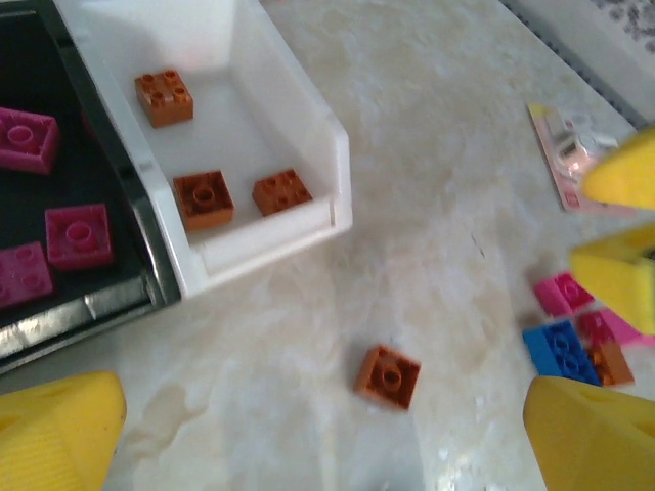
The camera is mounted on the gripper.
Query: If the box drawn around the orange lego near (280, 191) is expanded until it covers the orange-brown lego near (165, 97) too, which vertical edge of the box stays where it was, the right or left one?
[a] right
[b] left
Result: [a]
Query: If someone blew on the orange-brown lego near (165, 97) from the side facing the middle of the photo, which way would it drift in the image, right or left?
[a] left
[b] right
Result: [a]
Query: In a horizontally flipped, selfie-style version of this photo, is the black container near (44, 76) on the left or right?
[a] left
[b] right
Result: [b]
Query: The orange lego near (280, 191) is not as close as the blue lego near (554, 343) to which side edge of the photo, right or left?
[a] left
[b] right
Result: [b]
Query: If the image is read out row by row starting from the top, is the orange lego near (280, 191) reached after the orange-brown lego near (165, 97)?
[a] no
[b] yes
Result: [b]
